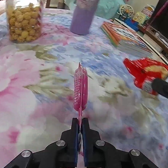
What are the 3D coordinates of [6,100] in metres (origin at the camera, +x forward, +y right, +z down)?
(0.133, -0.111, 0.022)

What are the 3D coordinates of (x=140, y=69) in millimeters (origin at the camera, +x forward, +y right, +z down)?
(144, 79, -21)

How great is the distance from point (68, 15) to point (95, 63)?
33.7 centimetres

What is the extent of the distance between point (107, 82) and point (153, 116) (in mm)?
116

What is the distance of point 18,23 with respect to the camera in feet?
0.650

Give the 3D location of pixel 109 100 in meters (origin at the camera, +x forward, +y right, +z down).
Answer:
(0.183, 0.042, 0.027)

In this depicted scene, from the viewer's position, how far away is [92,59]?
10.09 inches

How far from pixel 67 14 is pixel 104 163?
54.0 centimetres

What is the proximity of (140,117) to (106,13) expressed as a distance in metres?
1.693

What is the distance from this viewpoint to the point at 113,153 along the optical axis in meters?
0.065

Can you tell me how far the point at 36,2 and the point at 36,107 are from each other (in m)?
0.218

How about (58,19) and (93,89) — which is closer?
(93,89)

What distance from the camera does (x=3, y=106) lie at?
0.416 ft

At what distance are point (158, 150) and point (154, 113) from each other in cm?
7.8

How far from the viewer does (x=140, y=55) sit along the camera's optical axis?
13.65 inches

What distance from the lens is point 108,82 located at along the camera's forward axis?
0.695 feet

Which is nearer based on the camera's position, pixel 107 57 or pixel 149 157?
pixel 149 157

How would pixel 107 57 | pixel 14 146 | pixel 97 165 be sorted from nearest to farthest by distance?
pixel 97 165 < pixel 14 146 < pixel 107 57

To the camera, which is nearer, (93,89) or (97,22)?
(93,89)

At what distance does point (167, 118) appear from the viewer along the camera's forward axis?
0.196 metres

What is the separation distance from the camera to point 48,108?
14.7 cm

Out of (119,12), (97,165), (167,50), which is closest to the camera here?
(97,165)

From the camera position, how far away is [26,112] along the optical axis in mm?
134
